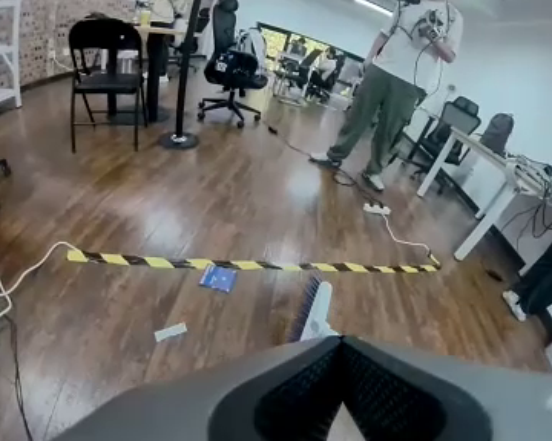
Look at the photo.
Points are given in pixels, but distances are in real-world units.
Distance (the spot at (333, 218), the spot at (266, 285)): 0.66 m
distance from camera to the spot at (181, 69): 1.38 m
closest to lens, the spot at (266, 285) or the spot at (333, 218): the spot at (266, 285)
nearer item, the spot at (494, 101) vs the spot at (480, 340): the spot at (480, 340)
